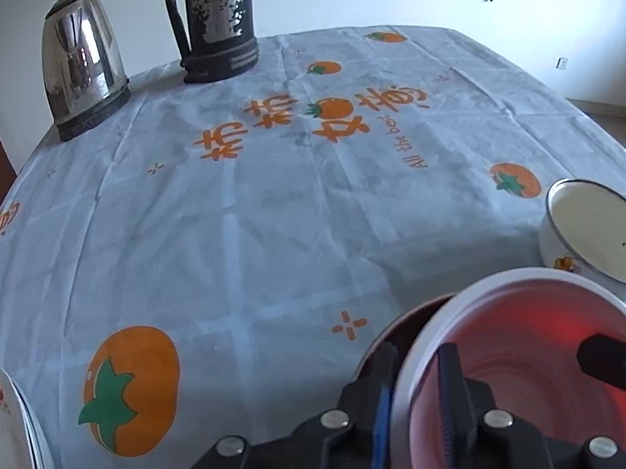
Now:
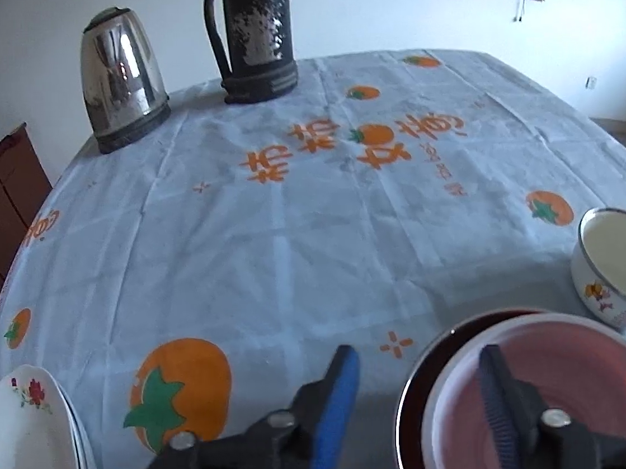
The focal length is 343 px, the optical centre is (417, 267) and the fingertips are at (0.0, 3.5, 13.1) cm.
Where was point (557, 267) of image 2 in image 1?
[523, 241]
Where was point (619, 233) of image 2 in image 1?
[590, 207]
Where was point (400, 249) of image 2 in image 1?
[354, 224]
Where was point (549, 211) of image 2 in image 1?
[515, 183]
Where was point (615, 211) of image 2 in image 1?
[585, 182]
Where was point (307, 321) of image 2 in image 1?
[256, 303]
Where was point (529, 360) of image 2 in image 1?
[498, 337]
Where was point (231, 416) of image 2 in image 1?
[180, 408]
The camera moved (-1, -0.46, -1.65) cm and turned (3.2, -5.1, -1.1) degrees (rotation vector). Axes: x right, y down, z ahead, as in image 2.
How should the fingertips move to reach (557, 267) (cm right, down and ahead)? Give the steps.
Match in image 1: (523, 241)
Lens distortion: small
With the camera's turn undone = (523, 241) rotated by (-3.2, 5.1, 1.1) degrees = (557, 262)
Parallax in y = 262 - 267 = -5 px, too small to triangulate
Depth ~ 27.4 cm
Right of the camera ~ 11.9 cm
Down from the camera ~ 0.0 cm
From the fingertips = (right, down, depth) - fingertips = (11.9, 0.0, 27.4) - (0.0, 3.5, 13.1) = (11.9, -3.5, 14.3) cm
Is that point where the fingertips would close? no
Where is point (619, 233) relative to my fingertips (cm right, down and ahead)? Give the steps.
Match in image 1: (590, 207)
Lens distortion: too large to triangulate
Depth ~ 26.2 cm
Right of the camera ~ 17.8 cm
Down from the camera ~ -3.0 cm
From the fingertips = (right, down, depth) - fingertips = (17.8, -3.0, 26.2) - (0.0, 3.5, 13.1) = (17.8, -6.5, 13.1) cm
Is that point where the fingertips would close? no
